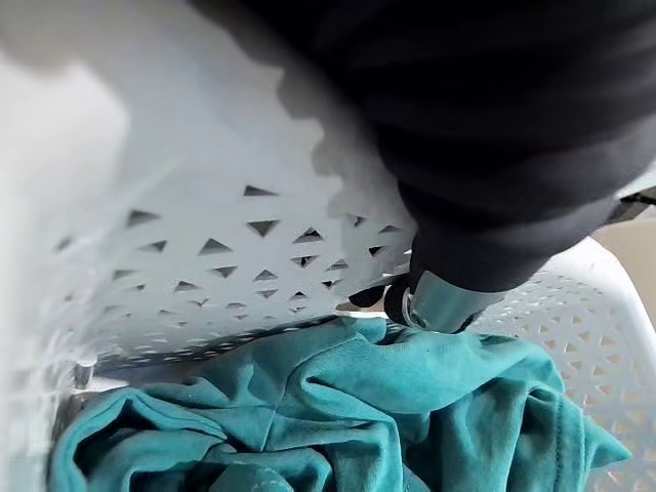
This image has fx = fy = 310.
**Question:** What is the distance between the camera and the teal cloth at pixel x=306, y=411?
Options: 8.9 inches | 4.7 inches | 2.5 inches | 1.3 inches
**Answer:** 4.7 inches

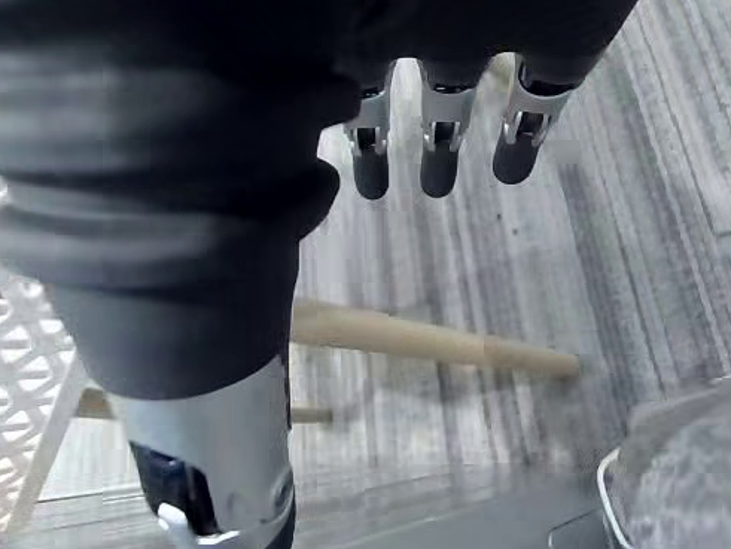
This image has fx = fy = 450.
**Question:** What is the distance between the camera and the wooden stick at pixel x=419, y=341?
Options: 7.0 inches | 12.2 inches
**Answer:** 12.2 inches

